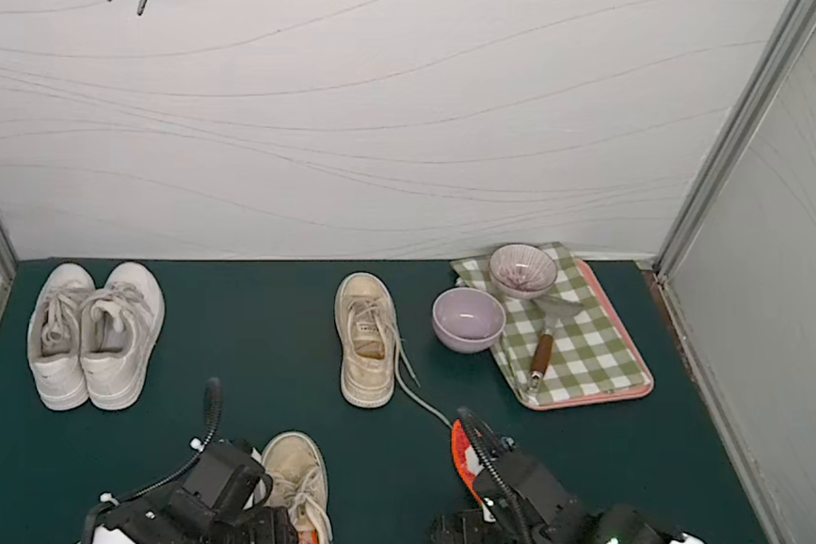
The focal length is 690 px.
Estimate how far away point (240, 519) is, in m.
0.707
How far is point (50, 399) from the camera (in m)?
1.020
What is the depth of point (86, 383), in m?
1.022
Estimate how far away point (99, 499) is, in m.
0.650
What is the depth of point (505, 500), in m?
0.604
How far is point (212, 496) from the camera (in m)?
0.652
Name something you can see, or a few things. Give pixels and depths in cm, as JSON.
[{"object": "white sneaker", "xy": [121, 322], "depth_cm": 103.7}, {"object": "beige sneaker with red insole", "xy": [364, 303], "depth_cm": 107.9}, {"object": "green white checkered cloth", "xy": [575, 359], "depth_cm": 110.2}, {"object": "wooden handled metal spatula", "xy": [555, 312], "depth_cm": 113.6}, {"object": "lilac ceramic bowl", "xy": [466, 319], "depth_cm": 112.5}, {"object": "white sneaker", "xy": [55, 340], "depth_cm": 104.0}]
